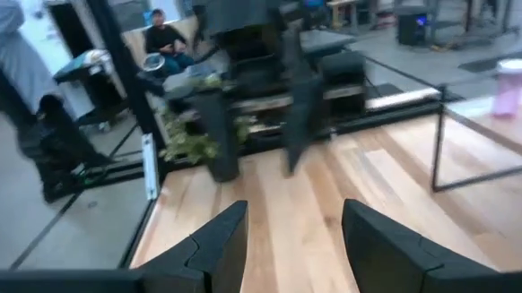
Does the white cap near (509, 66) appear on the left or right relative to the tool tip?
right
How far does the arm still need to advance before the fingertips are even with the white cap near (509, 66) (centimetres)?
24.9
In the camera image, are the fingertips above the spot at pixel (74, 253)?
yes
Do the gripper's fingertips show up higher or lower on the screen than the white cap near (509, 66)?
lower
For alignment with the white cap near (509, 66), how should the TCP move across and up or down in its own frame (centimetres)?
right by 26.4 / up by 4.3
